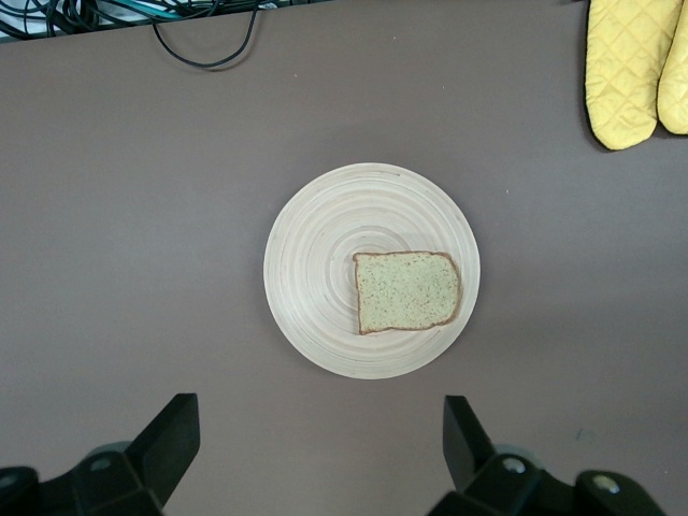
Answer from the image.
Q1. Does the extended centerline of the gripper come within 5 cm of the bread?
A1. No.

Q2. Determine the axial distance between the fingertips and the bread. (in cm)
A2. Roughly 41.9 cm ahead of the tips.

